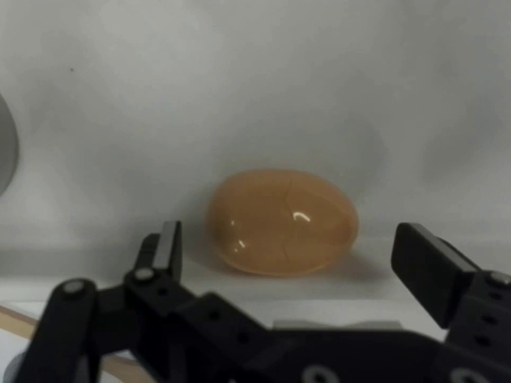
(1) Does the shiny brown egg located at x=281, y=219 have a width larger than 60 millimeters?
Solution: Nope.
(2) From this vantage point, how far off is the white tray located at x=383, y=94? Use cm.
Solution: The distance between the lens and the white tray located at x=383, y=94 is 16.9 centimeters.
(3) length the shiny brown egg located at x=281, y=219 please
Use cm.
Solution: Measured end to end, the shiny brown egg located at x=281, y=219 is approximately 6.1 centimeters.
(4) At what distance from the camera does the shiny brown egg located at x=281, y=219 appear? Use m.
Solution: From the lens, the shiny brown egg located at x=281, y=219 is about 0.151 meters away.
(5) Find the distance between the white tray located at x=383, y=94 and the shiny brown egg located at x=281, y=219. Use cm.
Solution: The white tray located at x=383, y=94 and the shiny brown egg located at x=281, y=219 sit about 7.3 centimeters from each other.
